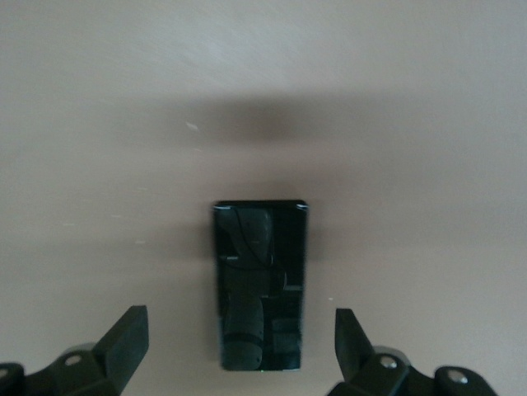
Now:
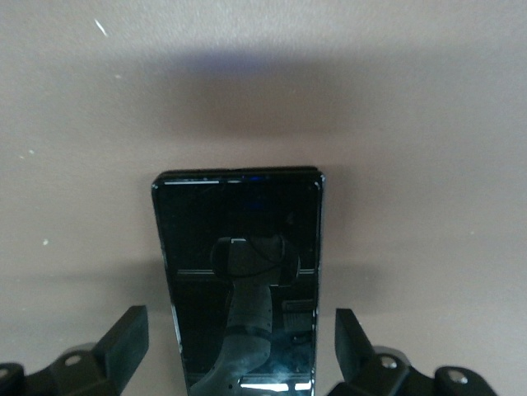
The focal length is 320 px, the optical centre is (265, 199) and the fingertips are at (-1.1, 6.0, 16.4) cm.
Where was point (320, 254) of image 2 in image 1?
[304, 267]
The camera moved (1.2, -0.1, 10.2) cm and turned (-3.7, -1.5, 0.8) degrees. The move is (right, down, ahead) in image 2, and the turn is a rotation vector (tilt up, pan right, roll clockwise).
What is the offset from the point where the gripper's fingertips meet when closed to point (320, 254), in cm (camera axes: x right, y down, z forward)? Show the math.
Match in image 1: (304, 267)
Lens distortion: small
Corrected for the turn = (304, 267) rotated by (3.7, 1.5, -0.8) degrees = (313, 245)
Disparity in y = 245 − 254 = -9 px, too small to triangulate
Estimated depth ≈ 14.5 cm
Right of the camera = (x − centre x) × depth / focal length = (320 − 265) × 14.5 / 320 = 2.5 cm
Down from the camera = (y − centre y) × depth / focal length = (254 − 199) × 14.5 / 320 = 2.5 cm
Offset = (right, down, depth) − fingertips = (2.5, 2.5, 14.5) − (-1.1, 6.0, 16.4) = (3.6, -3.5, -1.9) cm
Between the fingers? no
